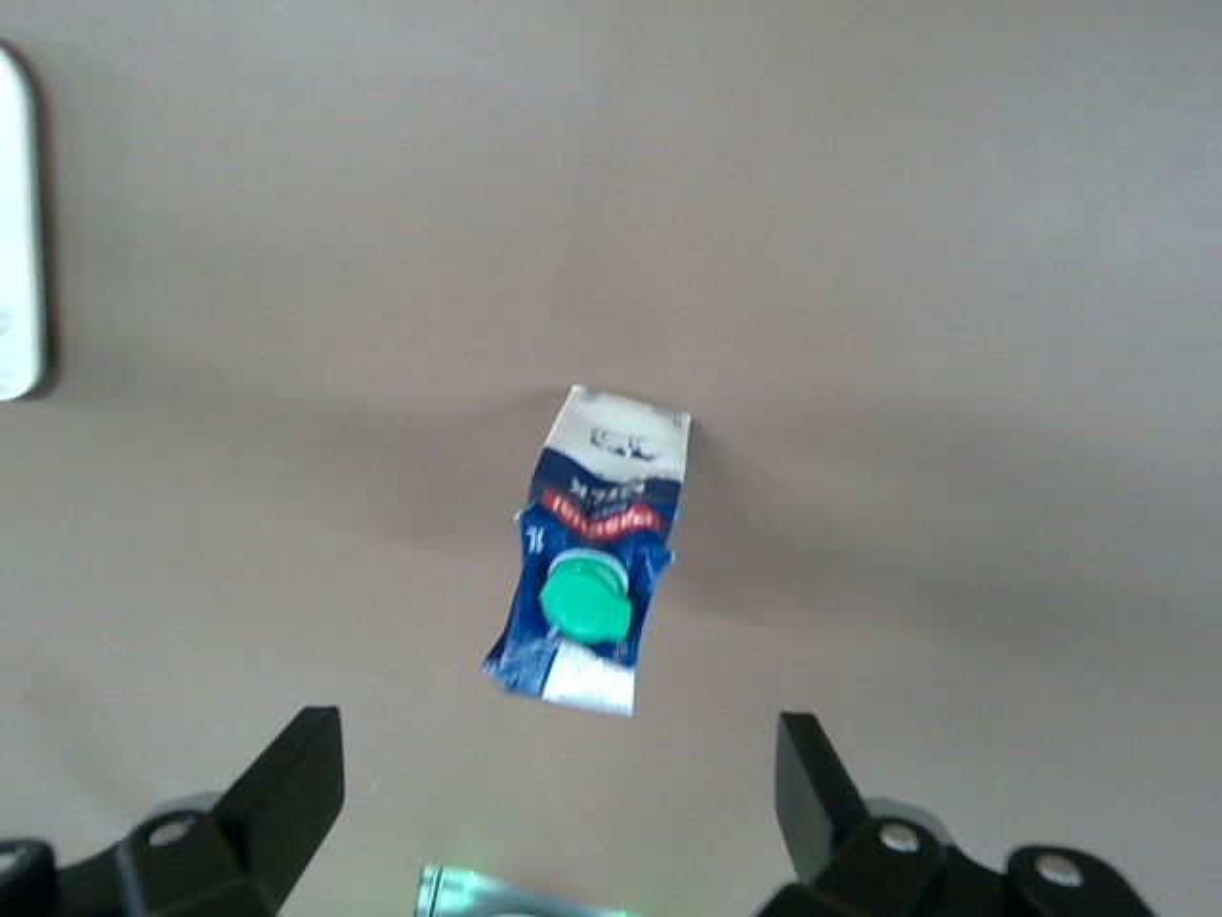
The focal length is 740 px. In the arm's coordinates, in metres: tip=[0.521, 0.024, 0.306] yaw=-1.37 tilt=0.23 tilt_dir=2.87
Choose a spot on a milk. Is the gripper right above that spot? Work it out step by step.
Milk: at (594, 574)
Where the gripper would land: (640, 422)
Offset right in the image ≈ -0.007 m
Offset up in the image ≈ -0.014 m
Image right, in the arm's axes = (cos(yaw), sin(yaw)) = (cos(-1.37), sin(-1.37)) = (0.199, -0.980)
Image up, in the arm's axes = (-sin(yaw), cos(yaw)) = (0.980, 0.199)
Move = offset right * image right + offset up * image up = -0.007 * (0.199, -0.980) + (-0.014) * (0.980, 0.199) = (-0.015, 0.004) m
New position = tip + move = (0.521, 0.024) + (-0.015, 0.004) = (0.506, 0.028) m
Length of the move = sqrt((-0.015)^2 + 0.004^2) = 0.016 m
Lined up (within 0.02 m)? 0.016 < 0.02, so yes
